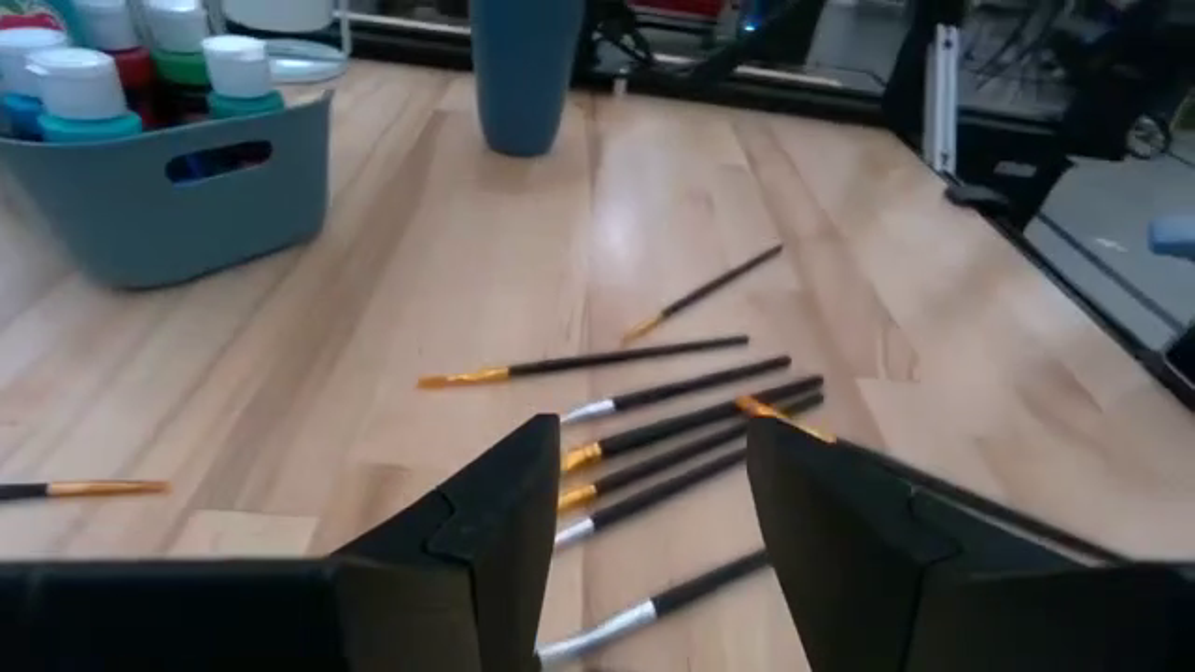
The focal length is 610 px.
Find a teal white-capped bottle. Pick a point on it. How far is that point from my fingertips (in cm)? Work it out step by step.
Where the fingertips would meet: at (658, 447), depth ≈ 11.0 cm
Teal white-capped bottle: at (243, 96), depth ≈ 28.9 cm
Ahead = object depth - fingertip depth = 28.9 - 11.0 = 17.9 cm
Right of the fingertips ≈ -18.3 cm
Down from the fingertips ≈ -13.8 cm
Distance = sqrt(ahead^2 + right^2 + down^2) = sqrt(17.9^2 + (-18.3)^2 + (-13.8)^2) = 29.1 cm
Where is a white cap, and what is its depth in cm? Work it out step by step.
Pixel: (81, 96)
Edge pixels: (74, 50), (80, 120)
Size in the image = sqrt((80 - 74)^2 + (120 - 50)^2) = 70 px
Actual size ≈ 3.0 cm
Depth = focal length * actual size / size in the image = 610 * 3.0 / 70 = 26.1 cm
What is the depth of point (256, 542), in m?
0.201
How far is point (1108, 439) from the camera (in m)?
0.305
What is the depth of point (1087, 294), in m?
0.429
